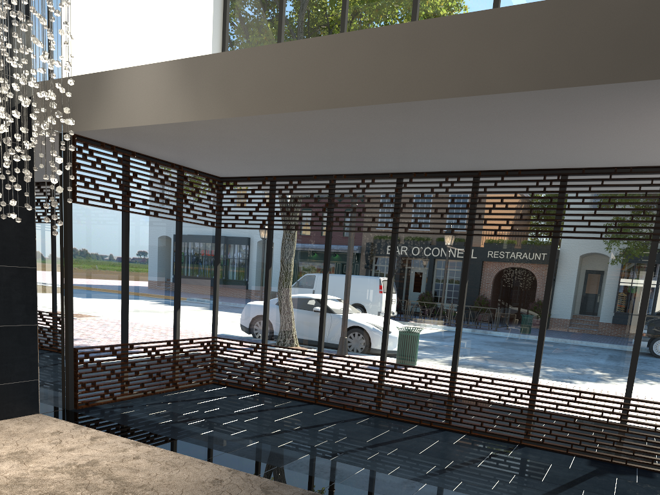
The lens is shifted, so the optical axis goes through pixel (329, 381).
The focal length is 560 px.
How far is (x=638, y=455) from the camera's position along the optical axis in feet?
17.6

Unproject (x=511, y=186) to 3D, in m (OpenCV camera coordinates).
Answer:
(1.83, -1.97, 5.62)

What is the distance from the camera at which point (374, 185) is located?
641cm

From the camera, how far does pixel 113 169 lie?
604 centimetres

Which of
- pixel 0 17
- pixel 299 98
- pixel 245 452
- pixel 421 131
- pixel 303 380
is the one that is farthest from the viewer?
pixel 303 380

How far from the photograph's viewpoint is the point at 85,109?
5273mm

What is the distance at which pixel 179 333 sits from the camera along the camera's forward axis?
7199mm

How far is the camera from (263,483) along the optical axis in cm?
425

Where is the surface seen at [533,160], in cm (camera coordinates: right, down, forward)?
(189, -204, 516)

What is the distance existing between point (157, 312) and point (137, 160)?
175cm

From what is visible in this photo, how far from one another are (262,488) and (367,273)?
3.34 meters

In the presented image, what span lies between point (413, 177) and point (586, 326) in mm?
2418

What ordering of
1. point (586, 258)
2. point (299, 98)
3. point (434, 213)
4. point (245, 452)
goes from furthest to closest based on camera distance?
point (434, 213) > point (586, 258) > point (245, 452) > point (299, 98)

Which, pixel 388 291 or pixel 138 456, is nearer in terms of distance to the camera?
pixel 138 456

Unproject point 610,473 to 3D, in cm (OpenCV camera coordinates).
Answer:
(261, 86, 518)

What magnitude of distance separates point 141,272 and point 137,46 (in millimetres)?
2435

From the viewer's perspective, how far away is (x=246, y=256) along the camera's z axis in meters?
7.41

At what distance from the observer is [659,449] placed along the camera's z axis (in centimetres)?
526

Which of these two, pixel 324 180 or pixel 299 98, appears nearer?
pixel 299 98

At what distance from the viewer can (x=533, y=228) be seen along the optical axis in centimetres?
564

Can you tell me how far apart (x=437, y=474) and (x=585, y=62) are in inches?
123

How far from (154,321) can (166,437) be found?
7.08 feet

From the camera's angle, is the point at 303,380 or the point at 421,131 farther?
the point at 303,380
